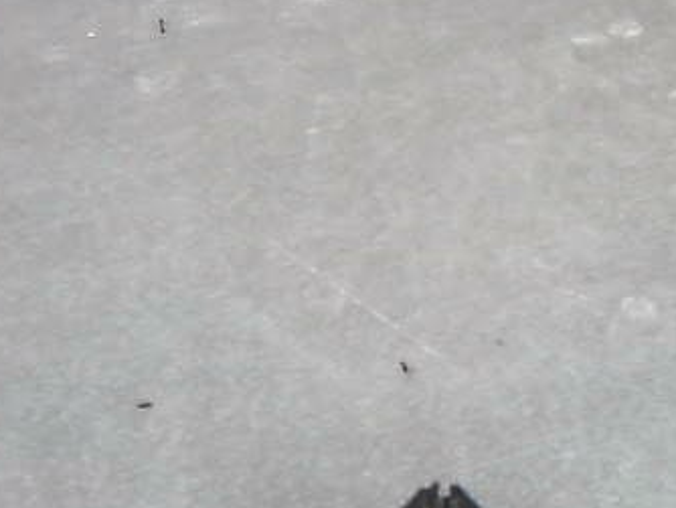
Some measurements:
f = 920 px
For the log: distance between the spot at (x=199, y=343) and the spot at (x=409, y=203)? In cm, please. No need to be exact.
9 centimetres
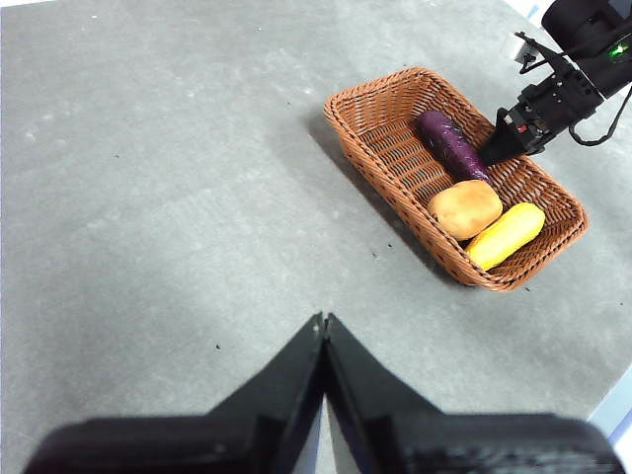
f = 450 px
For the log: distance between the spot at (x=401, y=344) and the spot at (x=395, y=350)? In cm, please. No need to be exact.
1 centimetre
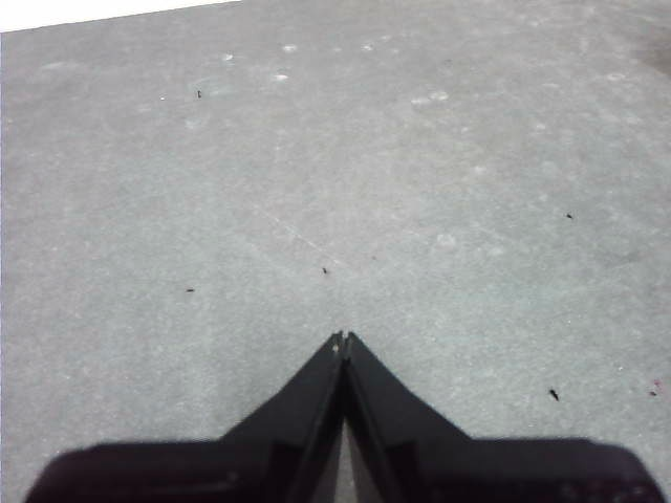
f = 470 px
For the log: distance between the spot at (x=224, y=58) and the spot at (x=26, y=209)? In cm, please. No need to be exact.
26 centimetres
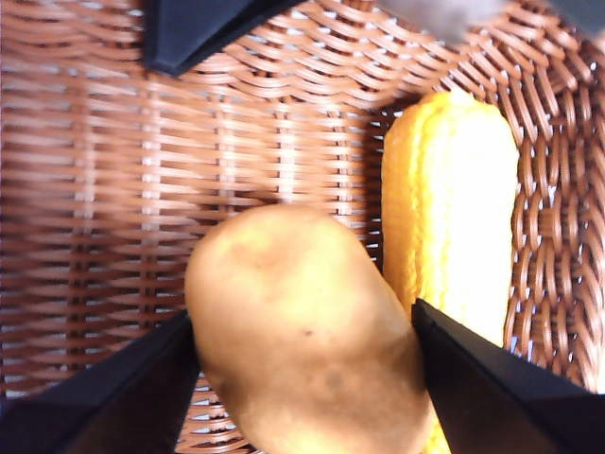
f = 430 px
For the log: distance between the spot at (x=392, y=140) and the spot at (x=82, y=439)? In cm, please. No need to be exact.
14 centimetres
